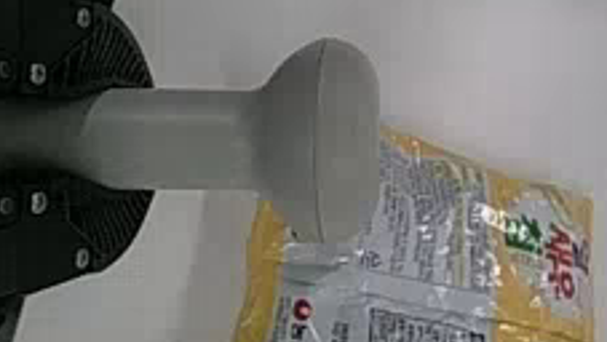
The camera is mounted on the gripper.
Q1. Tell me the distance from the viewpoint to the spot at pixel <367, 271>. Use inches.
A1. about 11.4in

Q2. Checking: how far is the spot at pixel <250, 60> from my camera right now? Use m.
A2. about 0.351m

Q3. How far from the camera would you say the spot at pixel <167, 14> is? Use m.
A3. about 0.335m

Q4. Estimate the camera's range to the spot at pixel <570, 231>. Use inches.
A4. about 13.9in

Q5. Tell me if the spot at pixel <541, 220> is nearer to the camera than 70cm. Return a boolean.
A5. true

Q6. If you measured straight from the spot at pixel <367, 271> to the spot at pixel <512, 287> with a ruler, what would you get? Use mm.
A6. about 85mm

